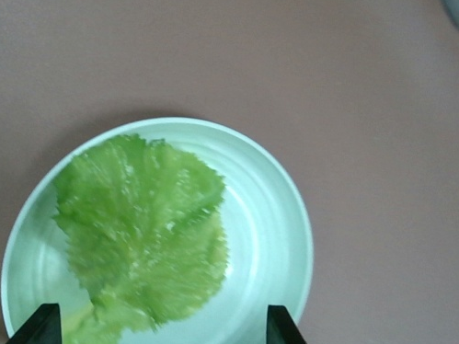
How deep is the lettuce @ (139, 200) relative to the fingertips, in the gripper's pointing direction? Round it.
6 centimetres

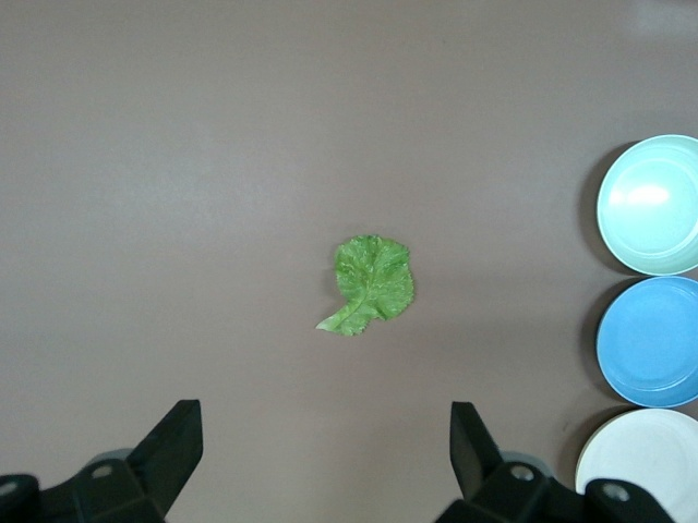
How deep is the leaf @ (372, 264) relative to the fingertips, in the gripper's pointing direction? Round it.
45 centimetres

